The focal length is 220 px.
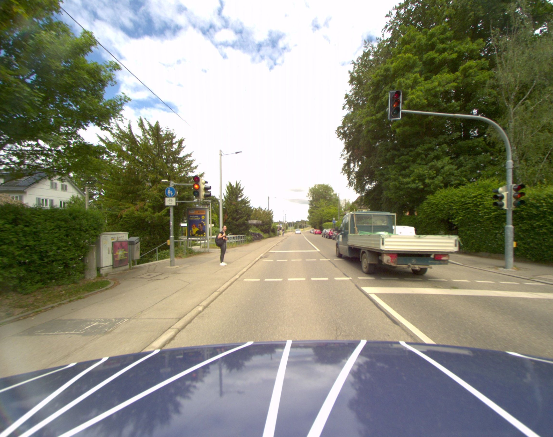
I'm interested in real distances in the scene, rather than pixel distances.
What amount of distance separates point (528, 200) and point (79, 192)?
5510cm

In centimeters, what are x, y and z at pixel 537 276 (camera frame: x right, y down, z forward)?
(895, 198, 686)

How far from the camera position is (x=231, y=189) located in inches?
965

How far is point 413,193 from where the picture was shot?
14854 millimetres

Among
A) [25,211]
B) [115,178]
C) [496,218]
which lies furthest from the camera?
[115,178]

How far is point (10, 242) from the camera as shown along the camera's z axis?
4.98 meters

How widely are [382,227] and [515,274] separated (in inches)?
199

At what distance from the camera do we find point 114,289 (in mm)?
6364

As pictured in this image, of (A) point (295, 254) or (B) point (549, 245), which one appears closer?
(B) point (549, 245)

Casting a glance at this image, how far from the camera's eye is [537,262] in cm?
801

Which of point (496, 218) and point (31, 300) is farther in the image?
point (496, 218)

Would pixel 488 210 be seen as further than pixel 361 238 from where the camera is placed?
Yes

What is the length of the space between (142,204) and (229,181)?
14534 mm

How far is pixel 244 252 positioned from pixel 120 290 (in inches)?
365

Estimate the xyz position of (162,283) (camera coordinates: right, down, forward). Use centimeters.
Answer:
(-354, 204, 702)

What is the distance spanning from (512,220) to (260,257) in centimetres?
1093

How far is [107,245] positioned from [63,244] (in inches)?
58.2

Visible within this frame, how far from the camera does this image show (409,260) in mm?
4503

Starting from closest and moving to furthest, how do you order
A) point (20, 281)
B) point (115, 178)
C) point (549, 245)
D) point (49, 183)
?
point (20, 281)
point (49, 183)
point (549, 245)
point (115, 178)

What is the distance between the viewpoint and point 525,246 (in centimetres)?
842

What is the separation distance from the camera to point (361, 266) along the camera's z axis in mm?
9194

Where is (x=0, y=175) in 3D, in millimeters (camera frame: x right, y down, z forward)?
(-6707, -1017, 5877)

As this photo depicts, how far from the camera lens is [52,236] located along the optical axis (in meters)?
5.69
